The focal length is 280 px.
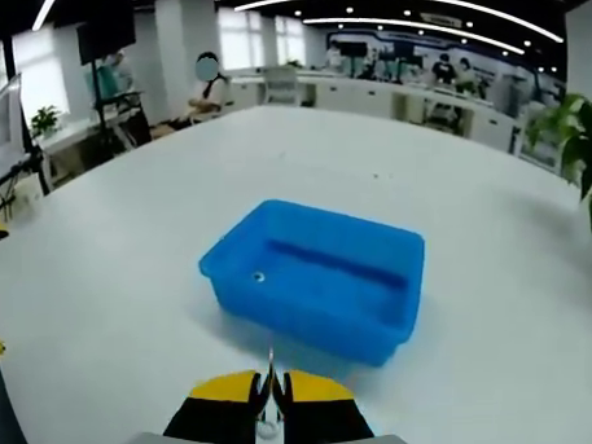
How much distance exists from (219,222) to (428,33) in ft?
19.636

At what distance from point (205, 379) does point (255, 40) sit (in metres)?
6.257

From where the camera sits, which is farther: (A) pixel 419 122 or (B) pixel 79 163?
(A) pixel 419 122

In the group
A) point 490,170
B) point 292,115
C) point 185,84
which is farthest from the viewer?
point 185,84

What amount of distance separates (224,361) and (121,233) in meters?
0.264

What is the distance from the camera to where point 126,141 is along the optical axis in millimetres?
1923

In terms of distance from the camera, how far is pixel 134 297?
23.9 cm

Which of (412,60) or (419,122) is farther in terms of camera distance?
(412,60)

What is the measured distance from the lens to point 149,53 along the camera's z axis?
3.539 meters

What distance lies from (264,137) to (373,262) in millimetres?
526

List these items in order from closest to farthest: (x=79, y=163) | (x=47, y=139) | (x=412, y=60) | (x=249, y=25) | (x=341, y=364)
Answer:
(x=341, y=364) → (x=47, y=139) → (x=79, y=163) → (x=412, y=60) → (x=249, y=25)

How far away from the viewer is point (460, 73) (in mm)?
3782

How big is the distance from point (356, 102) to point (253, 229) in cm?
254.0

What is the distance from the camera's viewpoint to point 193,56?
10.987 ft

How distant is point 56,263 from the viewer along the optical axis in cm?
27.6

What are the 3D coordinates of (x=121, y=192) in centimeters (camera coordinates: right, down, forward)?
(-33.8, -6.4, 45.6)

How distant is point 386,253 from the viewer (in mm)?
255

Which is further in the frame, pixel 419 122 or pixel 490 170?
pixel 419 122

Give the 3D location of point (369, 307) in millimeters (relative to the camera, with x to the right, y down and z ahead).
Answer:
(68, 76, 235)

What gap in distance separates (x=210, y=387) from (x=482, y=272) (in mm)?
317

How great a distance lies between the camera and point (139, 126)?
2.149m

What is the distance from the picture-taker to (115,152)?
1.941m

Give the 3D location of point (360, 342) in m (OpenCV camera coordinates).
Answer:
(0.047, 0.082, 0.174)
